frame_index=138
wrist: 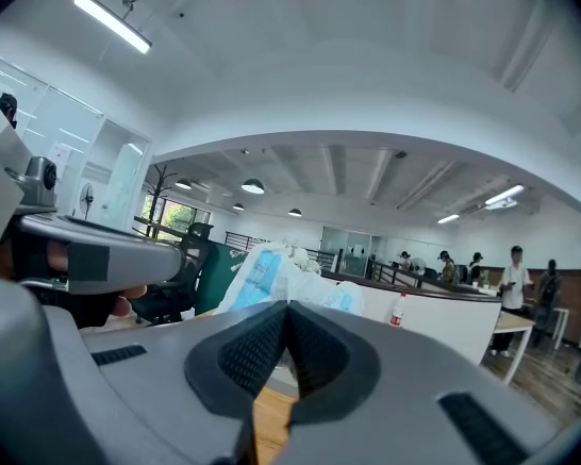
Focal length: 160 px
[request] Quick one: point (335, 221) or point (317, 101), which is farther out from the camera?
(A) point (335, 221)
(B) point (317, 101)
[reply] (A) point (335, 221)
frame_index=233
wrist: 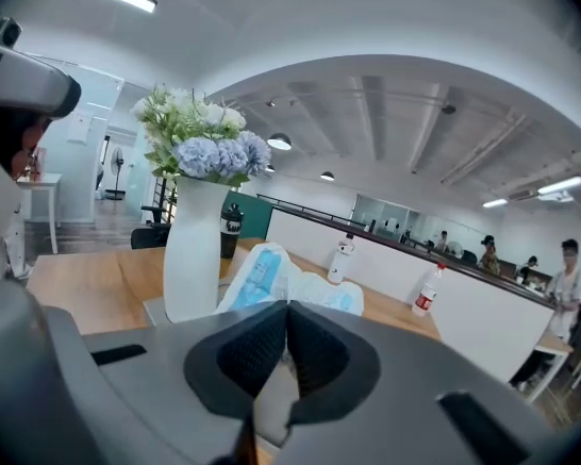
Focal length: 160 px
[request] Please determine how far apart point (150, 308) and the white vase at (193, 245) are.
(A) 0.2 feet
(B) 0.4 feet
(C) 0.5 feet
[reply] (C) 0.5 feet
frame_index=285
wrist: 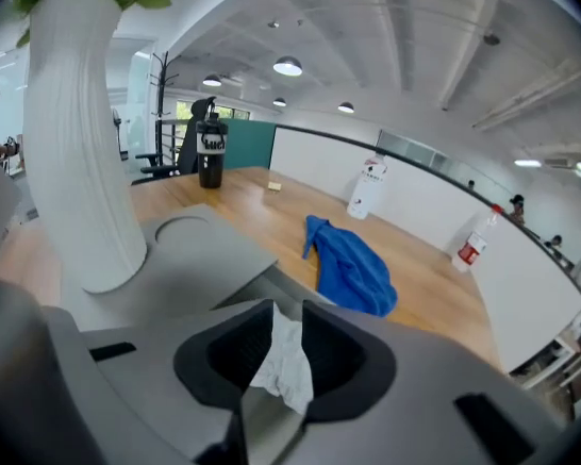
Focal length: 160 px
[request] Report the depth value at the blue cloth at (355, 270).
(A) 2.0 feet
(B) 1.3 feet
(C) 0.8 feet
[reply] (C) 0.8 feet
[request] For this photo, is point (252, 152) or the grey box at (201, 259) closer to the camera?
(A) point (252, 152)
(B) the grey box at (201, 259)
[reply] (B) the grey box at (201, 259)
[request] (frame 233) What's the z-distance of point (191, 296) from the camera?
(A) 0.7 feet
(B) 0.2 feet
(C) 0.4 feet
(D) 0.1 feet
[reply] (A) 0.7 feet
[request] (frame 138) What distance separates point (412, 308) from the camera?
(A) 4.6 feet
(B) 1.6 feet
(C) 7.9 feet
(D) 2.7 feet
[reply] (D) 2.7 feet
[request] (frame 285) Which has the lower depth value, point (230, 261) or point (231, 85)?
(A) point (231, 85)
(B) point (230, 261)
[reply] (B) point (230, 261)
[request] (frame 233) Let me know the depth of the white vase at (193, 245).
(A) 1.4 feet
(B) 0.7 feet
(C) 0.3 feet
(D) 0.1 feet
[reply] (B) 0.7 feet
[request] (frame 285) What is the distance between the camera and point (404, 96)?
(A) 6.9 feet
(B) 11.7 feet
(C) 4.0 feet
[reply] (B) 11.7 feet
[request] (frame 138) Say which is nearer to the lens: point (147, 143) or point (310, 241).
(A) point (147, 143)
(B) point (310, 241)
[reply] (A) point (147, 143)
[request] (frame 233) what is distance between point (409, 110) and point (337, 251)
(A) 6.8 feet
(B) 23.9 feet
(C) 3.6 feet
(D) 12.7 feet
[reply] (D) 12.7 feet
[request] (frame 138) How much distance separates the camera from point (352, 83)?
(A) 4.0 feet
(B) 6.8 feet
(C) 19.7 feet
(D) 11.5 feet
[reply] (A) 4.0 feet
